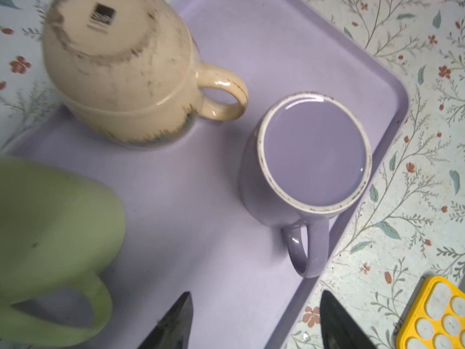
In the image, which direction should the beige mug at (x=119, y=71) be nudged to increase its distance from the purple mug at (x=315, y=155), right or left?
left
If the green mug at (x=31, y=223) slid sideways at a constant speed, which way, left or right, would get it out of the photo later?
right
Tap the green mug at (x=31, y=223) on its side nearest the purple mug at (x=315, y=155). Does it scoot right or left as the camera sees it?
left
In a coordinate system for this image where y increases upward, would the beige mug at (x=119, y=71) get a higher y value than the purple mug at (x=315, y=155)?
yes
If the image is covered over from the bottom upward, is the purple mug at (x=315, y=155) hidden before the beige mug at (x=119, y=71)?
yes
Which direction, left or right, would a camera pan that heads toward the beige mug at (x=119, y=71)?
left
